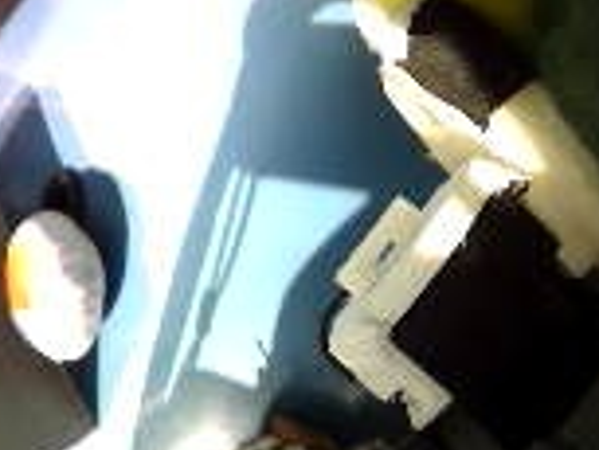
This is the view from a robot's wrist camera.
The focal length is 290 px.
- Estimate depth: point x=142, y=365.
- 204 millimeters.
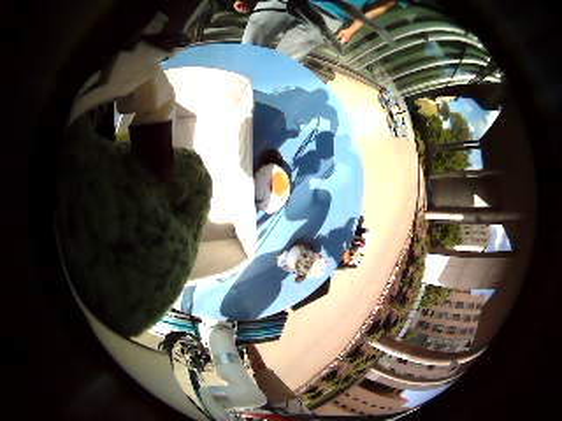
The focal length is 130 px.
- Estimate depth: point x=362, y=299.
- 2246 millimeters.
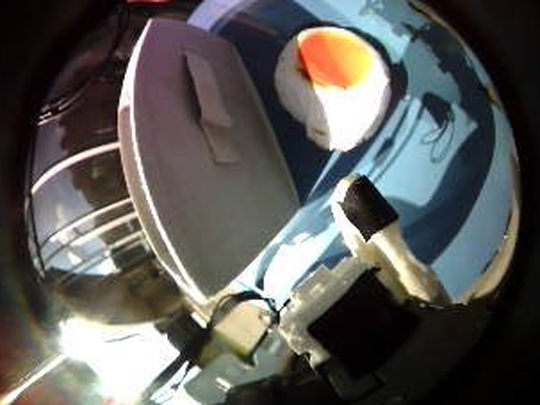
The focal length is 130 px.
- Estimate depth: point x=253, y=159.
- 129 millimeters.
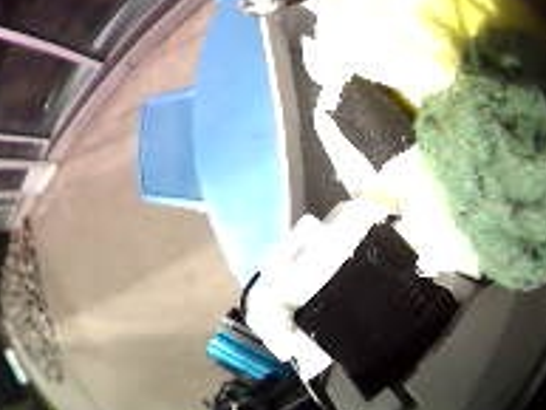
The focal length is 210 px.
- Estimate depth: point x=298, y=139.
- 299 millimeters.
